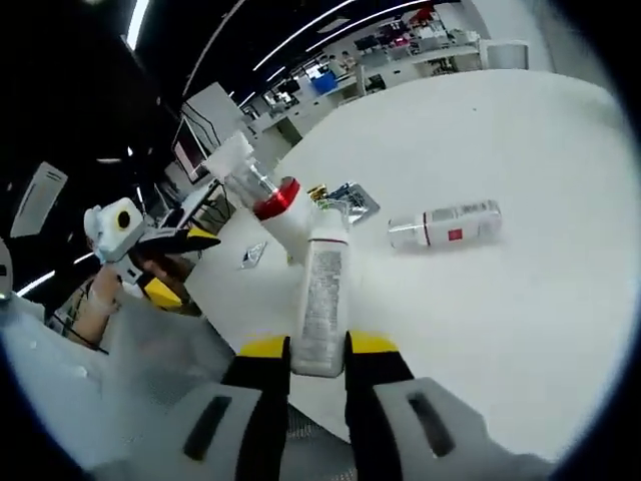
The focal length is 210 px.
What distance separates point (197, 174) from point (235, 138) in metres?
0.70

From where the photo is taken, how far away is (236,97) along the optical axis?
4.33 metres

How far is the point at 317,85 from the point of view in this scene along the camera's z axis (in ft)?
7.73

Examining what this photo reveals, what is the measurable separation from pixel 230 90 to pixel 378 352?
6.09 meters

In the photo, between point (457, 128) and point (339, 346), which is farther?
point (457, 128)

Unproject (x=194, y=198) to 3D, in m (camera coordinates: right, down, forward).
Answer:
(-0.446, -0.150, 0.660)

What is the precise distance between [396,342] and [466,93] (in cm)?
66.0

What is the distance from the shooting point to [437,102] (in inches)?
16.72

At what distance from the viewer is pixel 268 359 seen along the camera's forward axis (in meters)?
0.08

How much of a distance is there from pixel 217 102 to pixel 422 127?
476.1cm

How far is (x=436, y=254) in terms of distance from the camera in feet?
0.63

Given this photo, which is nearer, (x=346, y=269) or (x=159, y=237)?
(x=346, y=269)

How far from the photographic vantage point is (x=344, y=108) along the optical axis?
916 mm

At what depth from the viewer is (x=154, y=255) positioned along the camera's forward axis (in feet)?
0.81

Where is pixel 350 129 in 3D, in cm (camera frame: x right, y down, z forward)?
(10.1, -35.3, 60.3)

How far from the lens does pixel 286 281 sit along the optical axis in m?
0.30

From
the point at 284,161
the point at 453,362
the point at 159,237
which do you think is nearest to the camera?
the point at 453,362

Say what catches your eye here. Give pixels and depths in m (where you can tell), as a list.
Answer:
- slim white tube [318,286]: 0.119 m
- round white table [501,321]
